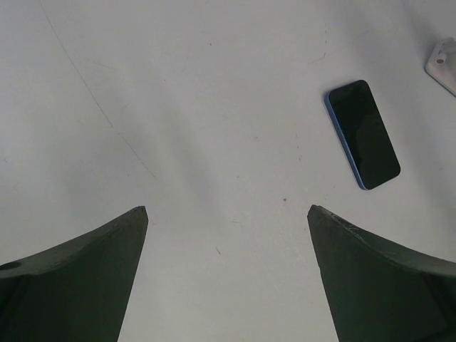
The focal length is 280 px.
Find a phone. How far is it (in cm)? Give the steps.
Position in the image: (357, 120)
Endpoints: (343, 86), (381, 183)
Apparent size = sqrt((381 - 343)^2 + (183 - 86)^2) = 104 px
Actual size: about 14.5 cm
Depth = focal length * actual size / apparent size = 280 * 14.5 / 104 = 39.0 cm
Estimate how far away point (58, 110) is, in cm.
30.2
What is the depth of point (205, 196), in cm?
33.3
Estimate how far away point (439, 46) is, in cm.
44.1
